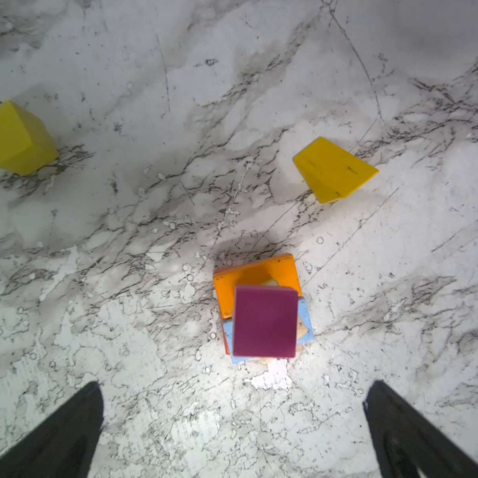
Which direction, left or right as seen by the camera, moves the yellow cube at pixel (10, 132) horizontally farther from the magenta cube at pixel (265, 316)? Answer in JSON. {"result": "left"}
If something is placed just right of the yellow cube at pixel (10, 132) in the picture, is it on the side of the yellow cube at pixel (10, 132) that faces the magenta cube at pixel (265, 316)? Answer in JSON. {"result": "yes"}
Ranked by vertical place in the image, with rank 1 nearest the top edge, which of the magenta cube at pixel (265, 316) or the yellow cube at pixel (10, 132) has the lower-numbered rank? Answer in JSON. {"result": "the yellow cube"}
